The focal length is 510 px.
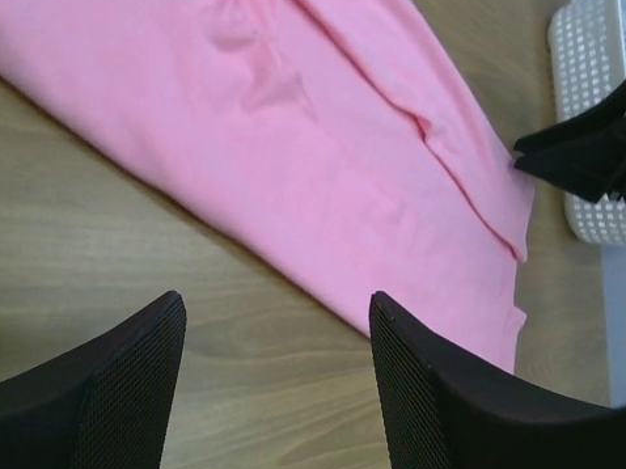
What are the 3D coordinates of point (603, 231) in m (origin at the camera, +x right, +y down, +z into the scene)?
(0.351, -0.004, 0.628)

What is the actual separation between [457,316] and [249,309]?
223 mm

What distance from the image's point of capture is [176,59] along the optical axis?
0.233 meters

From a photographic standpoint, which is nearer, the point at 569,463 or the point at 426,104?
the point at 569,463

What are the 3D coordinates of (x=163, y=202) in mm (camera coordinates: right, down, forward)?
(-66, -14, 225)

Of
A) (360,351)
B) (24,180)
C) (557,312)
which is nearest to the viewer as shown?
(24,180)

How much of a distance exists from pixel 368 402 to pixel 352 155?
0.157 m

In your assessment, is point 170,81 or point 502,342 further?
point 502,342

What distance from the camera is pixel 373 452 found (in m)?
0.323

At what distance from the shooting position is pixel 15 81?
180mm

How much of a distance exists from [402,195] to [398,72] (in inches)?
3.63

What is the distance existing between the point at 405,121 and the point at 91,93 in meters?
0.243

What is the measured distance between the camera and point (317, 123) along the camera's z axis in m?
0.307

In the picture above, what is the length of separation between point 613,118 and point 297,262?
1.224 feet

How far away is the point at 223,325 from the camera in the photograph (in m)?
0.244

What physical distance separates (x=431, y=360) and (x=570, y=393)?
0.626 meters

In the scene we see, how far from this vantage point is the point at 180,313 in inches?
5.51

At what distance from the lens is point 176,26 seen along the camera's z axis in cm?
23.4

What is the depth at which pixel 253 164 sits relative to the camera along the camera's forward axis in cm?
26.4

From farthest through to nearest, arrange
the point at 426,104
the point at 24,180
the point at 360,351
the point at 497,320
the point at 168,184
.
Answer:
the point at 497,320 → the point at 426,104 → the point at 360,351 → the point at 168,184 → the point at 24,180

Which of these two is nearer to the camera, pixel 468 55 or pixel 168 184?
pixel 168 184

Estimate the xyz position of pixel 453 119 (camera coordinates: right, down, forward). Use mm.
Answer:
(120, -98, 444)

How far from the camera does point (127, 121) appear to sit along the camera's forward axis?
8.33 inches
